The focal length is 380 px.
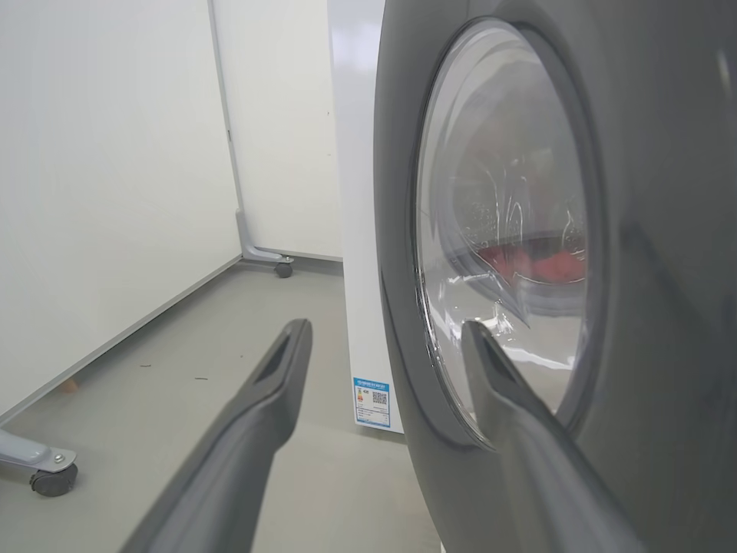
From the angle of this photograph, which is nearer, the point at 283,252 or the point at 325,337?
the point at 325,337

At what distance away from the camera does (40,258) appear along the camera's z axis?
0.730 metres

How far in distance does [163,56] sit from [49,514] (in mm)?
992

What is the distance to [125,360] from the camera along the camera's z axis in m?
0.899

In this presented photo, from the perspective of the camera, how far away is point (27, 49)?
67.5 centimetres

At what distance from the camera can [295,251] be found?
1.308m

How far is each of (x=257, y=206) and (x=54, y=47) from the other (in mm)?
631

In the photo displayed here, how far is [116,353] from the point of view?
3.030 feet

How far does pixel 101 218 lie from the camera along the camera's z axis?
845 millimetres

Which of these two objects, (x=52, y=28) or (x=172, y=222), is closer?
(x=52, y=28)

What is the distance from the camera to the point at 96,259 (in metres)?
0.840

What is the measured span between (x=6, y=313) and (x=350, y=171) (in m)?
0.689

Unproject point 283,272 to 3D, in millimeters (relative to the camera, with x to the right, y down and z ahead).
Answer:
(-286, -11, 1290)

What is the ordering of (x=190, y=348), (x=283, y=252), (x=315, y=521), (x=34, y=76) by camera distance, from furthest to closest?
(x=283, y=252) → (x=190, y=348) → (x=34, y=76) → (x=315, y=521)

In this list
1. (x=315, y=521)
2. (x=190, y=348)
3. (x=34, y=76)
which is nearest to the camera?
(x=315, y=521)

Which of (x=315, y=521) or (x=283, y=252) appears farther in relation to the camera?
(x=283, y=252)

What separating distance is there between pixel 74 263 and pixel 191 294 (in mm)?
417

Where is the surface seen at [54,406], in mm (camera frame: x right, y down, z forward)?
(-639, 266, 763)

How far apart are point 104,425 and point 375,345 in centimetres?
56.4

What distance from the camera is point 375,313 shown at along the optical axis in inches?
21.01

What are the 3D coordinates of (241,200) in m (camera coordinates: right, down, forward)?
(-0.423, -0.252, 1.286)

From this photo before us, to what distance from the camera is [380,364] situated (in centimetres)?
57.0

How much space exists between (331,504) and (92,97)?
91.8 centimetres
